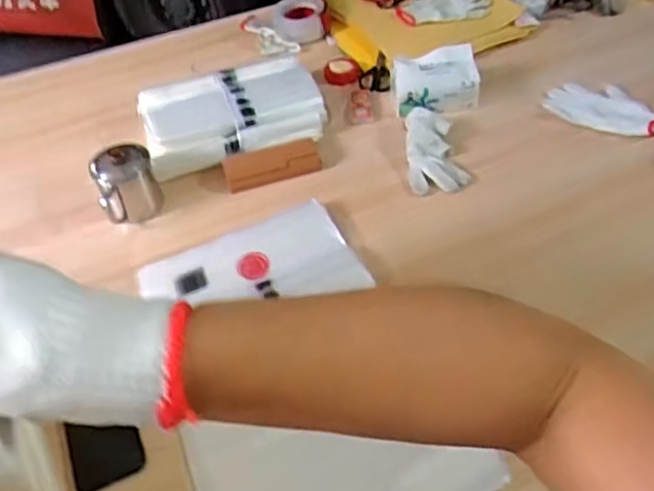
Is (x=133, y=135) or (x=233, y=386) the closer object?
(x=233, y=386)

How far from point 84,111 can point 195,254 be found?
47.9 cm

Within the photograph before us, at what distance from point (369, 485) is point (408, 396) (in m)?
0.41

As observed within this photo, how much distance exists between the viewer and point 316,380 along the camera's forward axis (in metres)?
0.26

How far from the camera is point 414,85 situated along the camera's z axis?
1011mm

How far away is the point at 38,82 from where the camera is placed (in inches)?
49.42

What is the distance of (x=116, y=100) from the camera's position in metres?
1.18

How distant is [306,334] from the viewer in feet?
0.82

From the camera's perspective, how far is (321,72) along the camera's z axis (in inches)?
45.51

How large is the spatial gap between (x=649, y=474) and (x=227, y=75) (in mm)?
971

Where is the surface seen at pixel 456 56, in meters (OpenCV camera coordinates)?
(0.216, -0.315, 1.023)

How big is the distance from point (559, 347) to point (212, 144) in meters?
0.79

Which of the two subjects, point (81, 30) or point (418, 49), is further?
point (81, 30)

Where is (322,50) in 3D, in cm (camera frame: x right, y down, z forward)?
(-0.9, -38.4, 120.9)

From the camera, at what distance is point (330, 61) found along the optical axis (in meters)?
1.15

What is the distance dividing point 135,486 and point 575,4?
1159 millimetres

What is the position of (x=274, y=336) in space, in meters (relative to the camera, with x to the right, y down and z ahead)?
(-0.021, 0.037, 0.248)

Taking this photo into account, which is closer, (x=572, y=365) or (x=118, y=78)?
(x=572, y=365)

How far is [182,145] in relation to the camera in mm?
992

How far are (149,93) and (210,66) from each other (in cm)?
20.1

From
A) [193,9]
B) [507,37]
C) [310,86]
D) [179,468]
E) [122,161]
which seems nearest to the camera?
[179,468]

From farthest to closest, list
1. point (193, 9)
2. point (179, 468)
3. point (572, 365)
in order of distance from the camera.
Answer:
1. point (193, 9)
2. point (179, 468)
3. point (572, 365)

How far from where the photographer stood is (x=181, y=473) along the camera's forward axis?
673 mm
